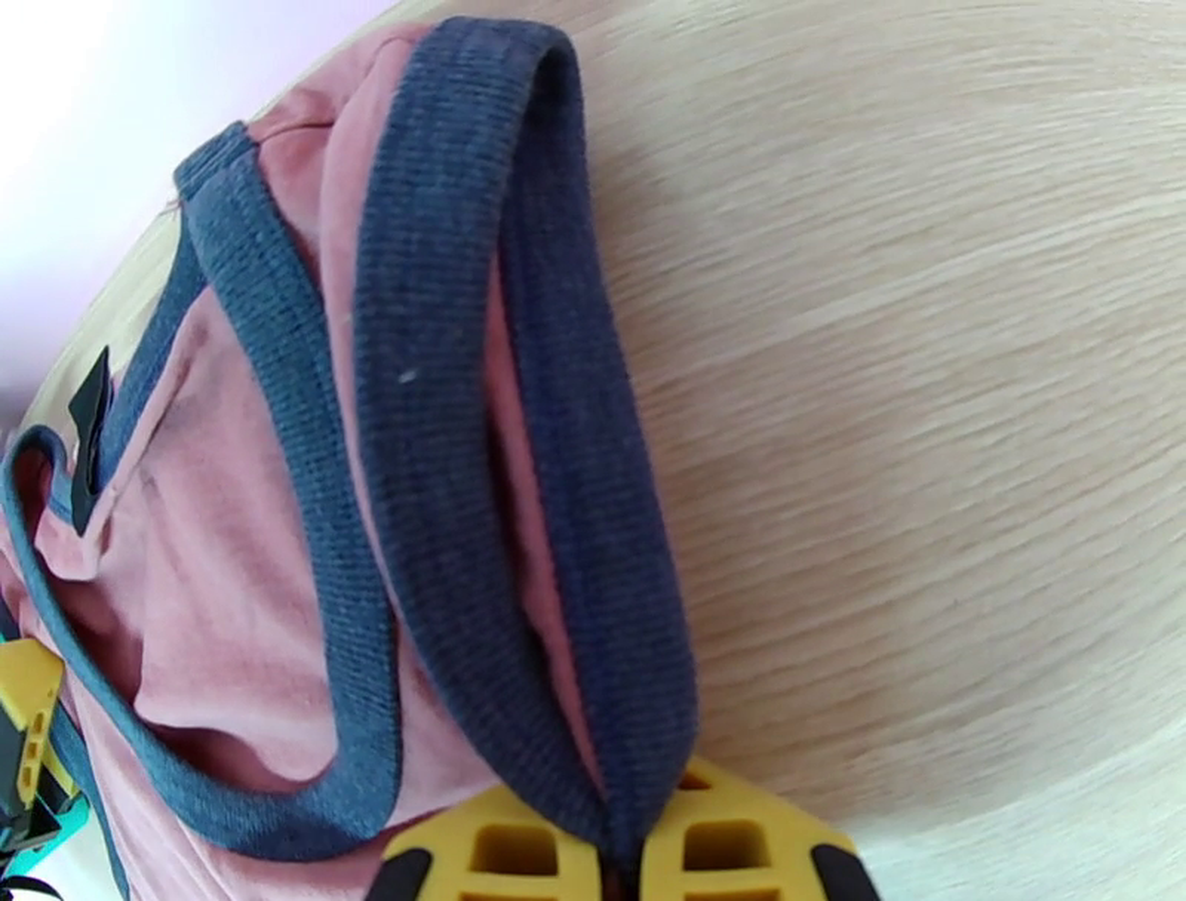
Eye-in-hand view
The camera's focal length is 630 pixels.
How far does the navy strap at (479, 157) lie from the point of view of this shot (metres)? Roughly 0.07 meters from the viewpoint.
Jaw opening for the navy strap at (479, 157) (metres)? Probably around 0.03 meters.
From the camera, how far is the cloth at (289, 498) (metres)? About 0.09 meters from the camera.
